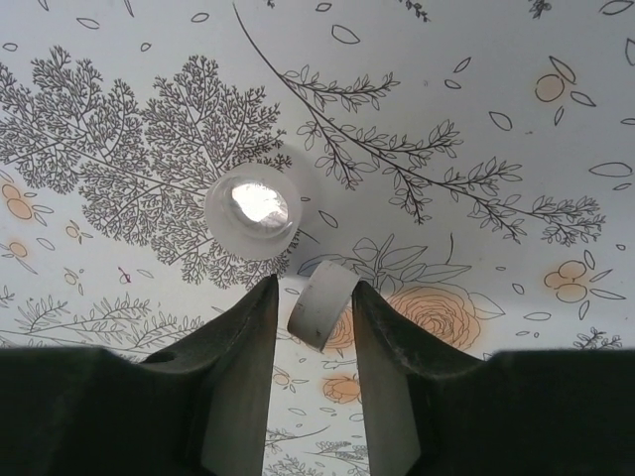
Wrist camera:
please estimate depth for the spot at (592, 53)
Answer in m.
0.101 m
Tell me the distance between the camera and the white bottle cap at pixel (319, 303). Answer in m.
0.136 m
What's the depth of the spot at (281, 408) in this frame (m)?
0.199 m
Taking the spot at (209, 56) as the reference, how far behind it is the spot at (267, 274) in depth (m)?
0.038 m
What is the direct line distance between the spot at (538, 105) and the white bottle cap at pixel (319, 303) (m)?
0.091 m
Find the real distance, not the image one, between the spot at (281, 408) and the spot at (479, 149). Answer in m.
0.156 m
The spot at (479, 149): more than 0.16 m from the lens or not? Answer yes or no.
No
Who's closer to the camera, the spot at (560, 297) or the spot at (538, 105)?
The spot at (538, 105)
